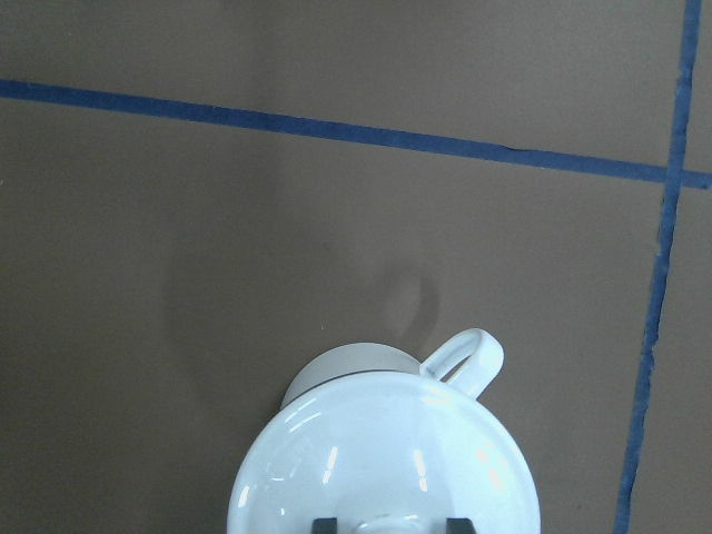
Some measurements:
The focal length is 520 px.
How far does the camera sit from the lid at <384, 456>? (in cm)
Roughly 17.7cm.

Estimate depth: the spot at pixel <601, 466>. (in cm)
Maybe 30.9cm.

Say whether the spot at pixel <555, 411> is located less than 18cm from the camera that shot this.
No.

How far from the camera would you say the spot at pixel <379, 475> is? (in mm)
I'd say 176mm.

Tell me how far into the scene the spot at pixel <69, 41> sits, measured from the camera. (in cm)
It's 28.6cm away.

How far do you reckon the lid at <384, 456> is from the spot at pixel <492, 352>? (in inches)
3.2in

